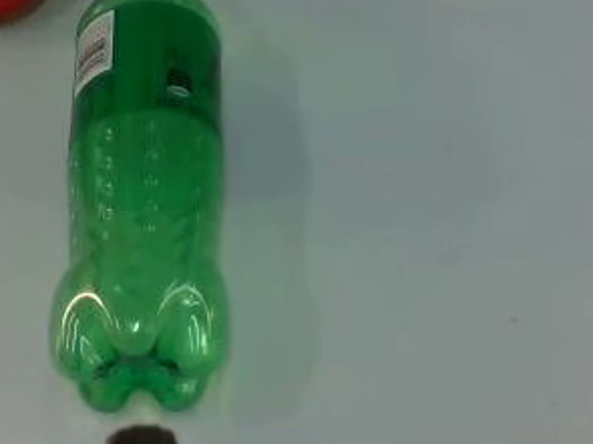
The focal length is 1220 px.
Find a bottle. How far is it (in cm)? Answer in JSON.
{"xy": [139, 310], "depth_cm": 40.7}
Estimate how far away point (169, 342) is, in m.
0.410
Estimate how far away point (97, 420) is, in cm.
43.8
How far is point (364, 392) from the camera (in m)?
0.443
